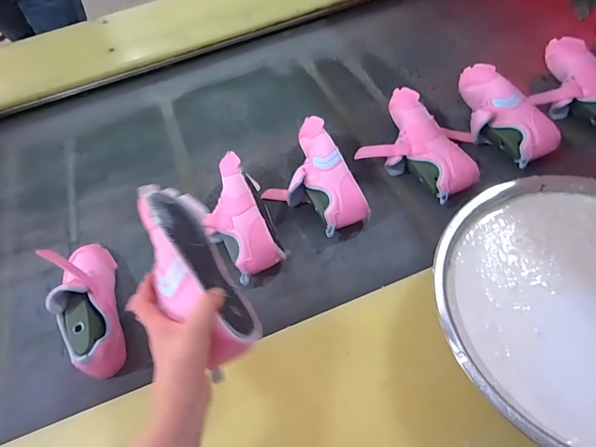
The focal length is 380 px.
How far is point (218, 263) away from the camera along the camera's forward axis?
0.47 m

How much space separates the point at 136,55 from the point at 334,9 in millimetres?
544

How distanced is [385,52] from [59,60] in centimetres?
84.2

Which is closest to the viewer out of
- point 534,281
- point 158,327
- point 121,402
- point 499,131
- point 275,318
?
point 158,327

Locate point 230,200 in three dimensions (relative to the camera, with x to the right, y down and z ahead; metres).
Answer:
(-0.112, -0.037, 0.634)

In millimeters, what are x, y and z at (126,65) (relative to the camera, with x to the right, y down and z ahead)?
(-445, -408, 990)

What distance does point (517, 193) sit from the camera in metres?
0.51

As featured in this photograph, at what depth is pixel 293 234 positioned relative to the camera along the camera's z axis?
66.6 cm

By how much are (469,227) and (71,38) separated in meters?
1.11

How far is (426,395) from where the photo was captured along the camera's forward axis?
0.47 m

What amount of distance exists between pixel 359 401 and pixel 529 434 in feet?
0.61

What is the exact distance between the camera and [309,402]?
0.48 meters

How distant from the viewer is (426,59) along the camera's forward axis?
0.91m

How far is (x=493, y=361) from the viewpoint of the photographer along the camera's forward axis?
405 millimetres

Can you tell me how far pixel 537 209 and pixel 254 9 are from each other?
85.0 centimetres

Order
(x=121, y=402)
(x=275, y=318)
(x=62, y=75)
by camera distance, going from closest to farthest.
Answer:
(x=121, y=402)
(x=275, y=318)
(x=62, y=75)

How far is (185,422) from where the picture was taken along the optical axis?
0.34m

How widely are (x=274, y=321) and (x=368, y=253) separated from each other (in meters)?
0.19

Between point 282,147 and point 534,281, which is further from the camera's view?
point 282,147

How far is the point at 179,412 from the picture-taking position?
1.124ft

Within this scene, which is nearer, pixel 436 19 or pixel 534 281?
pixel 534 281

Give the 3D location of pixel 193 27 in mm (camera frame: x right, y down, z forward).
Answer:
(-272, -510, 997)

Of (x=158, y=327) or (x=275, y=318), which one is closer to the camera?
(x=158, y=327)
